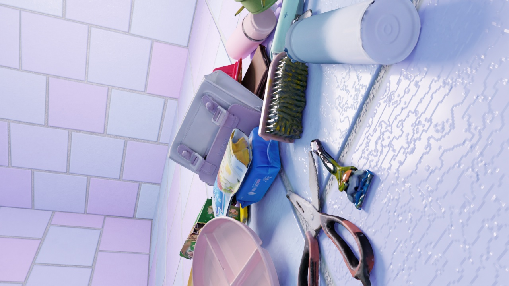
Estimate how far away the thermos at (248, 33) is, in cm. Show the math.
Opposite edges: (243, 0), (243, 58)
True size across the line of sight: about 13.3 cm
Size in pixels = 58 - 0 = 58 px
Focal length: about 360 px
Depth = focal length * true size / size in pixels = 360 * 13.3 / 58 = 82.6 cm
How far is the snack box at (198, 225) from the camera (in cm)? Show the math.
Opposite edges: (210, 198), (181, 256)
True size across the line of sight: about 14.1 cm
Size in pixels = sqrt((210 - 181)^2 + (256 - 198)^2) = 65 px
Depth = focal length * true size / size in pixels = 360 * 14.1 / 65 = 78.1 cm
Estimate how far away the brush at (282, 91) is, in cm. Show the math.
Opposite edges: (285, 52), (273, 140)
True size across the line of sight: about 14.1 cm
Size in pixels = sqrt((285 - 273)^2 + (140 - 52)^2) = 89 px
Depth = focal length * true size / size in pixels = 360 * 14.1 / 89 = 57.0 cm
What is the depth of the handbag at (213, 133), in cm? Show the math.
Opposite edges: (242, 85), (185, 167)
True size across the line of sight: about 20.2 cm
Size in pixels = sqrt((242 - 185)^2 + (167 - 85)^2) = 100 px
Depth = focal length * true size / size in pixels = 360 * 20.2 / 100 = 72.7 cm
